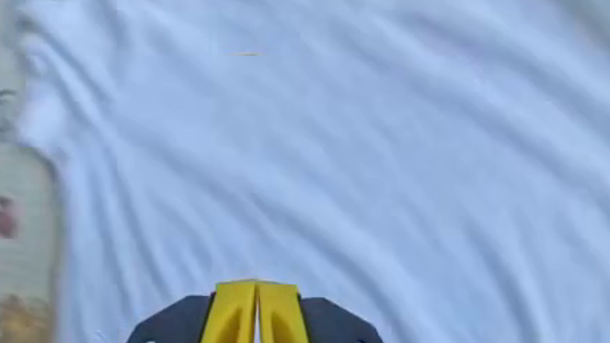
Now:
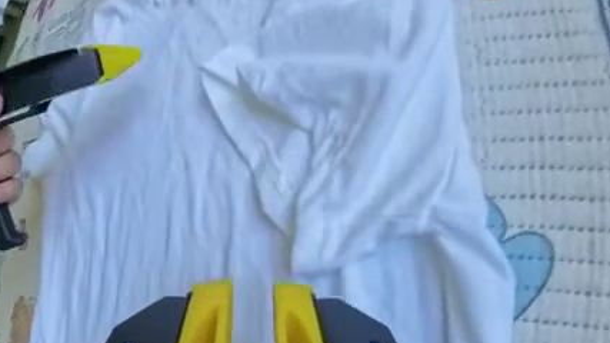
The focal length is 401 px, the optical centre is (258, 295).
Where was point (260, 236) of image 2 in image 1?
[500, 335]
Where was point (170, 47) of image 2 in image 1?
[336, 39]
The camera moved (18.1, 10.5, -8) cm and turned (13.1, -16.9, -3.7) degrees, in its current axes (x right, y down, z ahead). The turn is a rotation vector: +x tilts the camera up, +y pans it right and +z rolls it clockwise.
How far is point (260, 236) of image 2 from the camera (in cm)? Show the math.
Match in image 1: (500, 335)
Lens distortion: too large to triangulate
Depth: about 22.1 cm
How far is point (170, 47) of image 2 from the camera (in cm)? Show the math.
Match in image 1: (336, 39)
Lens distortion: too large to triangulate
Depth: about 28.2 cm
